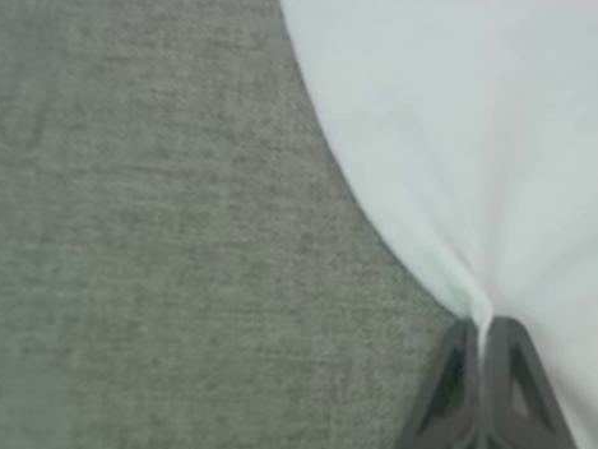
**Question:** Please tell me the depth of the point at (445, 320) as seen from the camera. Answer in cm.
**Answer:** 9.6

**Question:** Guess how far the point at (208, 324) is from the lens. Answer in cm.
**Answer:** 9.8

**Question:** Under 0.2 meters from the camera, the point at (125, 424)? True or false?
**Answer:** True

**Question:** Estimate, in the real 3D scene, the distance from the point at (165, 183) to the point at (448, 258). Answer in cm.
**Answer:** 4.6

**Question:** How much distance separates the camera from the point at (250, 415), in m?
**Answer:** 0.092

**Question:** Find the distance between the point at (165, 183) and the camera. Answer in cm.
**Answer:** 10.9

